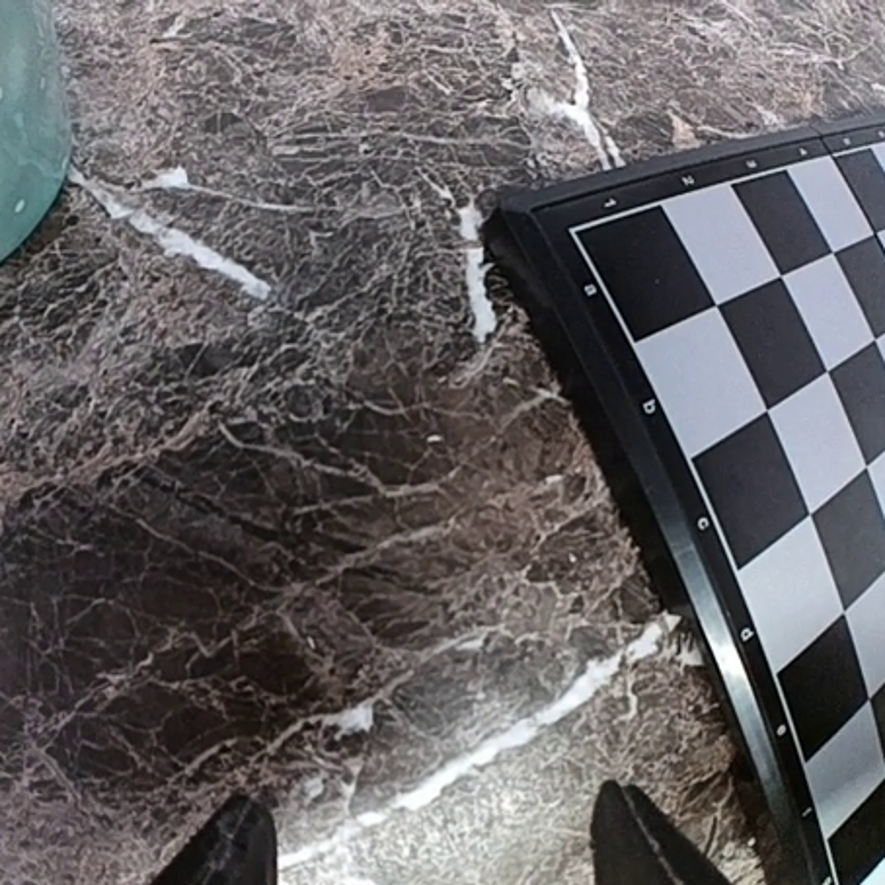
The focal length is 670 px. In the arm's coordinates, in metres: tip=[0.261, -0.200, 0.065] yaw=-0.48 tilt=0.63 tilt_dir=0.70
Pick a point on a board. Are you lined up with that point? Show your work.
Board: pixel (780, 342)
Where the gripper would land if lowered vertically: (371, 742)
Offset right in the image ≈ 0.114 m
Offset up in the image ≈ 0.099 m
Image right, in the arm's axes = (cos(yaw), sin(yaw)) = (cos(-0.48), sin(-0.48)) = (0.887, -0.462)
Image up, in the arm's axes = (-sin(yaw), cos(yaw)) = (0.462, 0.887)
Move = offset right × image right + offset up × image up = 0.114 × (0.887, -0.462) + 0.099 × (0.462, 0.887) = (0.147, 0.035) m
New position = tip + move = (0.261, -0.200) + (0.147, 0.035) = (0.408, -0.165) m
Length of the move = √(0.147² + 0.035²) = 0.151 m
Lined up (within 0.02 m)? 0.151 ≥ 0.02, so no
